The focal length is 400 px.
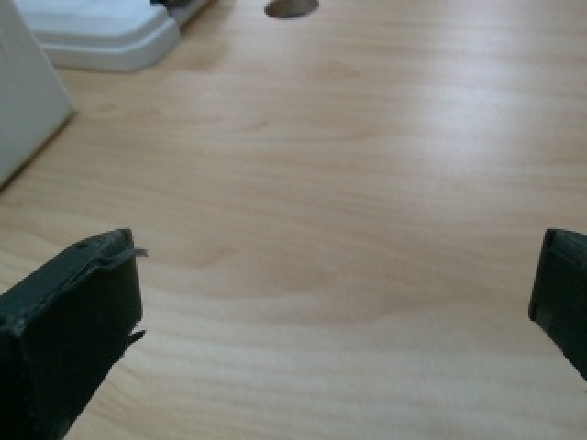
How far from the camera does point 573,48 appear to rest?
0.27m

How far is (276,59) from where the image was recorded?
300 mm

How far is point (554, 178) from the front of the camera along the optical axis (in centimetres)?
19.7

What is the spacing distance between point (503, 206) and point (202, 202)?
0.15 metres

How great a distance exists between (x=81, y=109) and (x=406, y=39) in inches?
9.59

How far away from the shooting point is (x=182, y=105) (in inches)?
10.83

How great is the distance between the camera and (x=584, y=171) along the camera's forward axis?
0.649 feet

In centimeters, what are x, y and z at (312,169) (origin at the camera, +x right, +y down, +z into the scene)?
(1.1, -2.8, 22.1)

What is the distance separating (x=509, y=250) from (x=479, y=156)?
0.06 meters

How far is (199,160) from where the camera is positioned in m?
0.24

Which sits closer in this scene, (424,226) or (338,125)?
(424,226)

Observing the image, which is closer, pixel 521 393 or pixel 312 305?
pixel 521 393

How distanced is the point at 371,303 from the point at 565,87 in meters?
0.19

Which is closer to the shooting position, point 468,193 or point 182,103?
point 468,193

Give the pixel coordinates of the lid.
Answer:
(101, 32)

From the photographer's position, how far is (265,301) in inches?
6.83

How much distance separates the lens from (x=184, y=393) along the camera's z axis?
153 millimetres

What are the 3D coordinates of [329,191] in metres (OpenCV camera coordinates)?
(0.019, -0.015, 0.209)
